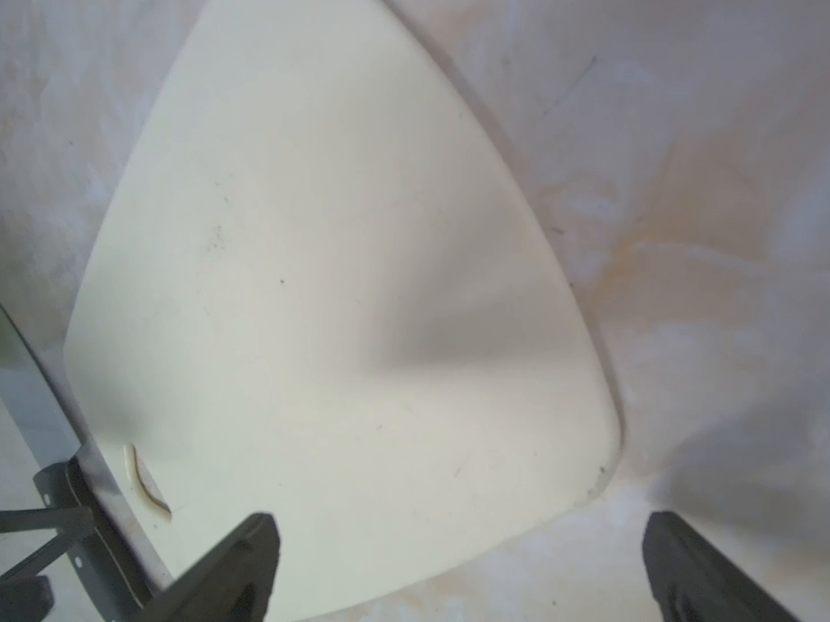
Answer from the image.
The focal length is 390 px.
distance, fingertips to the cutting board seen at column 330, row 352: 3 inches
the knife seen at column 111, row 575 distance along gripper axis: 3 inches
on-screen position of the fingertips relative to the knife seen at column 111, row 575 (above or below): above
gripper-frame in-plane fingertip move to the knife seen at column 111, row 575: 9 inches left and 7 inches down
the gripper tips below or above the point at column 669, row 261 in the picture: below
